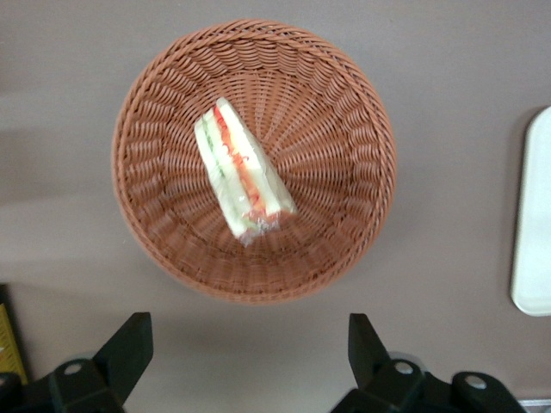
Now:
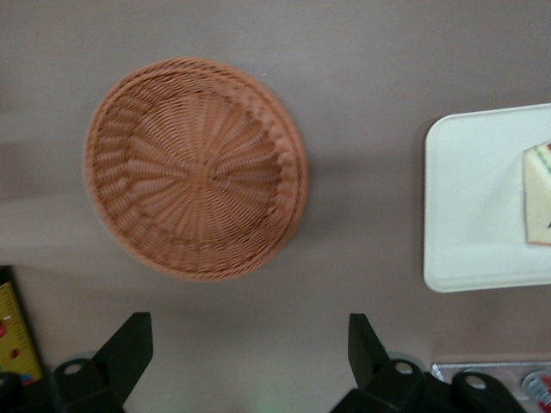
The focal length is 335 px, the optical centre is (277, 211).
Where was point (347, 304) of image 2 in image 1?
[415, 329]
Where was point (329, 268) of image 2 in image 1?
[399, 286]
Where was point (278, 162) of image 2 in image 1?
[353, 157]
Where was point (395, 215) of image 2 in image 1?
[482, 223]
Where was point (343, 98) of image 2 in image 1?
[433, 81]
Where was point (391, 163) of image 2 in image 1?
[482, 161]
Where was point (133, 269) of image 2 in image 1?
[159, 288]
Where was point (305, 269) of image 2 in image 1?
[370, 288]
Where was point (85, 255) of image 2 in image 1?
[101, 271]
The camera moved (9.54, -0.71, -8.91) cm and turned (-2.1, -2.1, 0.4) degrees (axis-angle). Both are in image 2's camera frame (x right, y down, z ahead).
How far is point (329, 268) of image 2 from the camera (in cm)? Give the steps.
Same point in image 1: (399, 286)
Lens distortion: small
With the camera's turn undone = (399, 286) rotated by (2.1, 2.1, -0.4) degrees = (413, 273)
Disparity in x = 413 - 329 = 84 px
Pixels from centre = 413 - 277 = 136 px
Depth = (focal length · move right - pixels from centre · move ahead) / disparity = (335 · 9.54 - 136 · (-8.91)) / 84 = (3195.9 - (-1211.76)) / 84 = 4407.66 / 84 = 52.5 cm
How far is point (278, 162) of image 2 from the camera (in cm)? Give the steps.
Same point in image 1: (353, 157)
Lens distortion: small
With the camera's turn undone = (353, 157) rotated by (2.1, 2.1, -0.4) degrees = (366, 143)
Disparity in x = 366 - 278 = 88 px
Pixels from centre = 366 - 277 = 89 px
Depth = (focal length · move right - pixels from centre · move ahead) / disparity = (335 · 9.54 - 89 · (-8.91)) / 88 = (3195.9 - (-792.99)) / 88 = 3988.89 / 88 = 45.3 cm
